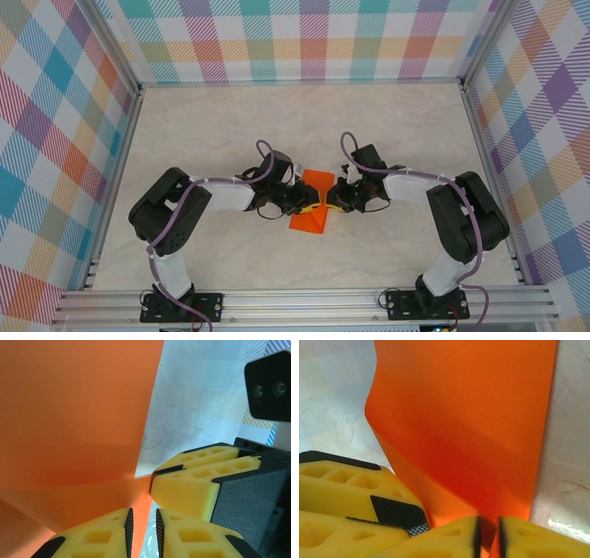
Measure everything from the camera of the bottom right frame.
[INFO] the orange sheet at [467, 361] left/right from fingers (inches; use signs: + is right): -0.3
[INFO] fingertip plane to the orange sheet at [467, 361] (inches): 1.2
